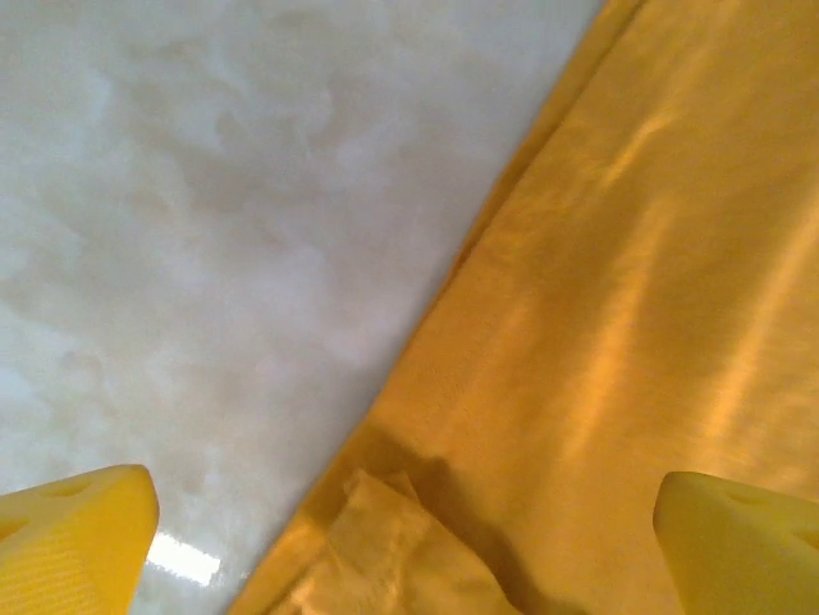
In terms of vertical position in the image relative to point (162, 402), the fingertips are further down.
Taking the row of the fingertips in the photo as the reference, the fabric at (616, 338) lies above it.
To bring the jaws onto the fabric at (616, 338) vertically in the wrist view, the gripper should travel 0.2 centimeters up.
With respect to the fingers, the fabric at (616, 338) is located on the right.
